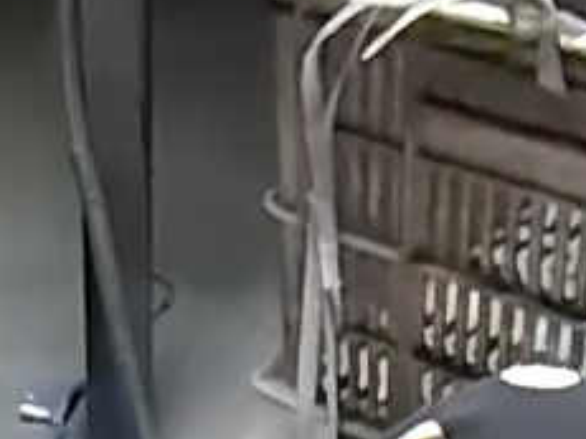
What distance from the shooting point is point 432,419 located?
0.446 meters

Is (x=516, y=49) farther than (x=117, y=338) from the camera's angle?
No

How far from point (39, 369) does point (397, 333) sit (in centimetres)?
69.9

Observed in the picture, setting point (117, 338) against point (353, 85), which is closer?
point (353, 85)

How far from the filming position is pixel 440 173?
2.474 feet

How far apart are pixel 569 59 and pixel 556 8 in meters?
0.024

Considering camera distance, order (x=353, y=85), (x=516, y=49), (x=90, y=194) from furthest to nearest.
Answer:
(x=90, y=194)
(x=353, y=85)
(x=516, y=49)

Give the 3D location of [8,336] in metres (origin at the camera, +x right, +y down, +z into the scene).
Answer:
(-0.263, 0.108, 1.448)

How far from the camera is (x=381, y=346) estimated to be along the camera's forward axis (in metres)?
0.830

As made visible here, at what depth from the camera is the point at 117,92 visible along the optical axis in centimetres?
112.1

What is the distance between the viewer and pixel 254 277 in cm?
160.1

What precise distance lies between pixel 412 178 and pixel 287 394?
17.5 cm

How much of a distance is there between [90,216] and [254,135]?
480 millimetres

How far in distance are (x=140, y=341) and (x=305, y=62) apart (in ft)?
1.615

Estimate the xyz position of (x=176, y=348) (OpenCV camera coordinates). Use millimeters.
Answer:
(-112, 123, 1501)

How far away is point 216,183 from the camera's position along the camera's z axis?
1550 millimetres

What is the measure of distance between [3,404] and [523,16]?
887 millimetres

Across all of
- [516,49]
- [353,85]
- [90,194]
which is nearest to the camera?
[516,49]

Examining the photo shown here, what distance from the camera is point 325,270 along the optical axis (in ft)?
2.578

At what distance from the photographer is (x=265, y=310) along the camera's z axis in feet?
5.252

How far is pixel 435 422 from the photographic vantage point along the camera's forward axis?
1.459ft

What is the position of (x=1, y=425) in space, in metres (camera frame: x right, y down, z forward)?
(-0.264, 0.185, 1.421)

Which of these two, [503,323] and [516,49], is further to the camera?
[503,323]
